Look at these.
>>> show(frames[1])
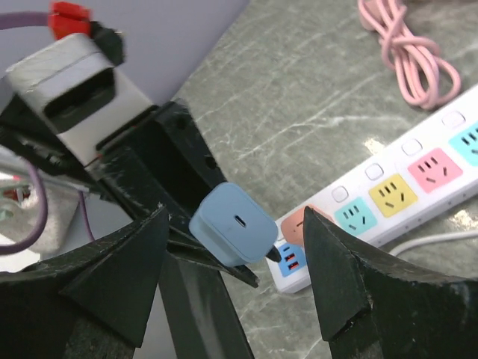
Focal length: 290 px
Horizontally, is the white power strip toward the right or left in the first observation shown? right
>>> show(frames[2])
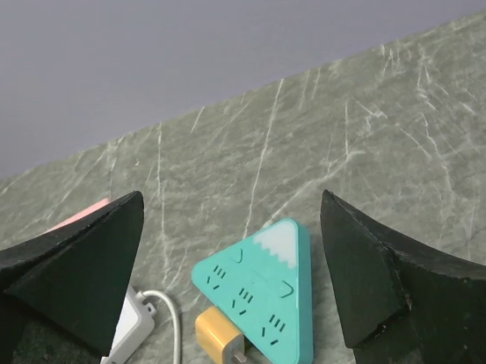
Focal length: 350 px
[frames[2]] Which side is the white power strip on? left
